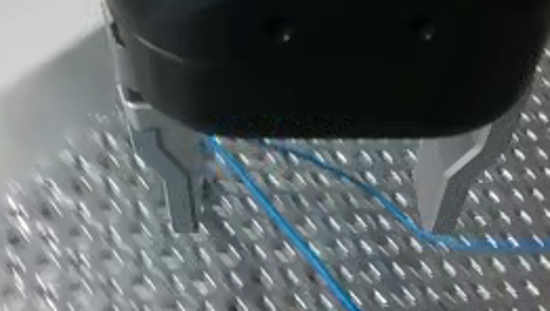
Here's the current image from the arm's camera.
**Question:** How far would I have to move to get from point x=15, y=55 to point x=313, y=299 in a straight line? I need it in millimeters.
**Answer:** ~217 mm.

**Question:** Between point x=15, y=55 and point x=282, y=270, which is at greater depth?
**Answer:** Point x=15, y=55.

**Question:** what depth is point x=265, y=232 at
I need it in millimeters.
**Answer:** ~327 mm.

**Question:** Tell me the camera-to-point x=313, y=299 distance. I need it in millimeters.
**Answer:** ~310 mm.

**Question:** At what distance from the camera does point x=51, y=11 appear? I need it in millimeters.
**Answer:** ~392 mm.

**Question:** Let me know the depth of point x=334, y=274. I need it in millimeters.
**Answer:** ~319 mm.

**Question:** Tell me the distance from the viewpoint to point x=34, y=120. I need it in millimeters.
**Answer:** ~342 mm.

